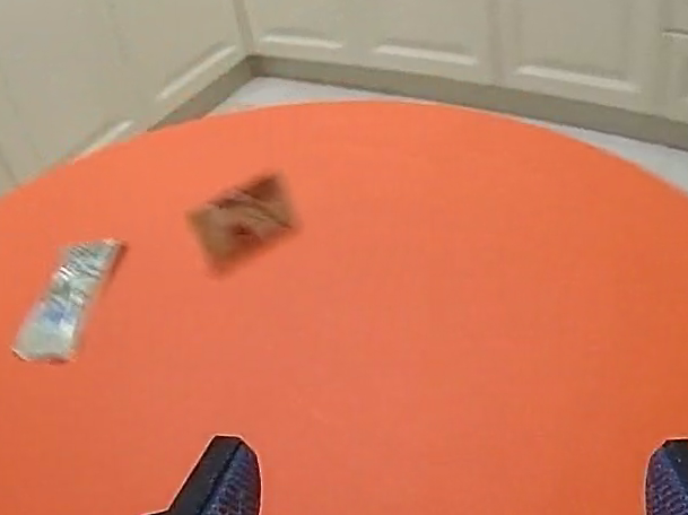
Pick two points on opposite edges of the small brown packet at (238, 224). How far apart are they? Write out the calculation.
Actual size ≈ 5.3 cm
Opposite edges: (200, 245), (290, 197)
Apparent size = √((290 - 200)² + (245 - 197)²) = 102 px
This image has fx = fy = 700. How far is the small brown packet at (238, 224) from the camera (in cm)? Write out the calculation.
Distance = focal length · actual size / apparent size = 700 · 5.3 / 102 = 36.4 cm
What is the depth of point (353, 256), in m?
0.325
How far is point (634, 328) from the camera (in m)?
0.278
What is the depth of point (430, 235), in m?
0.331
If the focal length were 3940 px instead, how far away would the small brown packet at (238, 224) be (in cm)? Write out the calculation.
Distance = focal length · actual size / apparent size = 3940 · 5.3 / 102 = 204.7 cm
